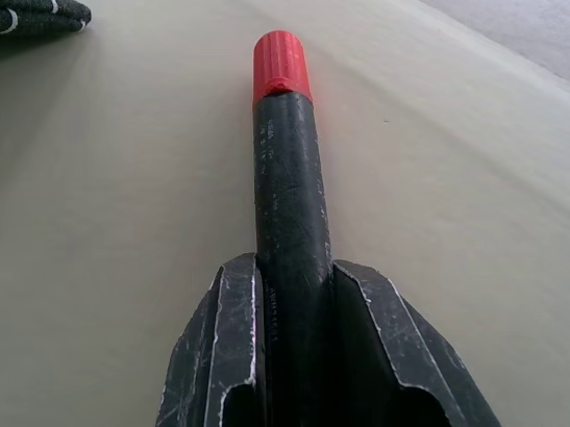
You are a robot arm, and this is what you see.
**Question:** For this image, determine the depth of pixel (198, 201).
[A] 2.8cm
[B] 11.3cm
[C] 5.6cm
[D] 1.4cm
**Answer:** [B]

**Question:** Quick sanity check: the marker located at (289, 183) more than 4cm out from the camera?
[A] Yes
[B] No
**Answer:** [A]

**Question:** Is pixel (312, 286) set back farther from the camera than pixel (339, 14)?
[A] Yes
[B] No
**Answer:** [B]

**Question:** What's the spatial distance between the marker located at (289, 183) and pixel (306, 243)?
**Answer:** 1.6cm.

